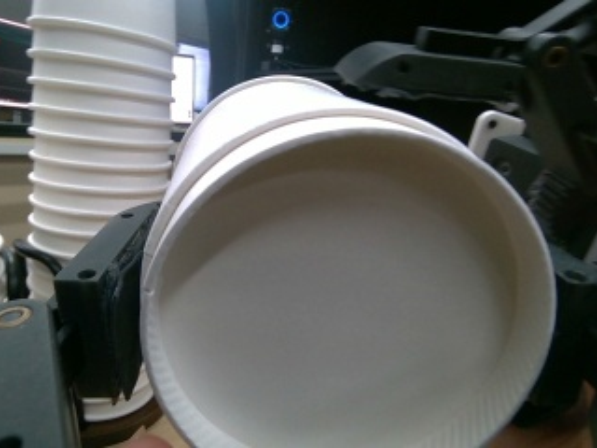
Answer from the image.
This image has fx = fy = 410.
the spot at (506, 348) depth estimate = 8 centimeters
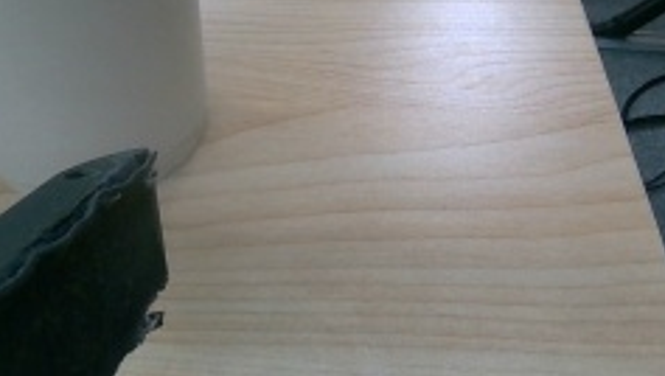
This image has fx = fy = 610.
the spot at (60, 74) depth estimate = 14 centimeters
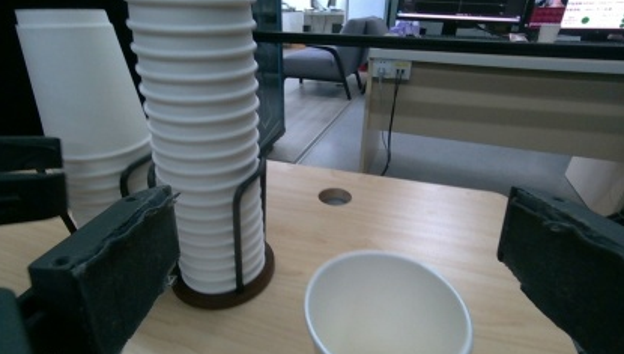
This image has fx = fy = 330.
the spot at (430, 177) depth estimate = 196 centimeters
